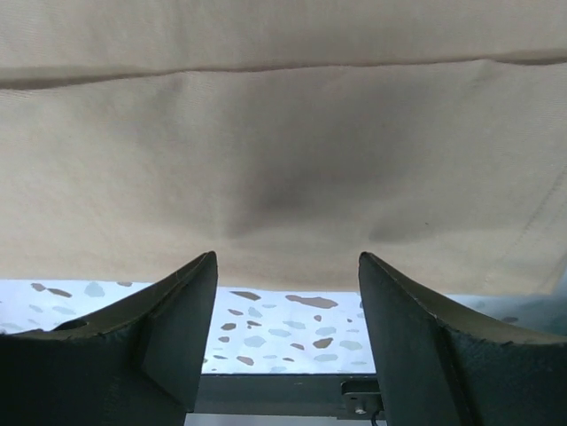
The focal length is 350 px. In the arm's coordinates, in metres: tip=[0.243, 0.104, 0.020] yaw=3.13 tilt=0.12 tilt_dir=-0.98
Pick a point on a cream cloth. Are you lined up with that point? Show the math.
Cream cloth: at (288, 172)
Going straight down, the gripper lands at: (289, 233)
Error right in the image ≈ 0.000 m
Error up in the image ≈ 0.037 m
Image right, in the arm's axes = (cos(yaw), sin(yaw)) = (cos(3.13), sin(3.13)) = (-1.000, 0.012)
Image up, in the arm's axes = (-sin(yaw), cos(yaw)) = (-0.012, -1.000)
Move = error right · image right + error up · image up = 0.000 · (-1.000, 0.012) + 0.037 · (-0.012, -1.000) = (0.000, -0.037) m
Target = tip + move = (0.243, 0.104) + (0.000, -0.037) = (0.243, 0.067) m
Distance to move = √(0.000² + (-0.037)²) = 0.037 m
Lined up (within 0.02 m)? 0.037 ≥ 0.02, so no
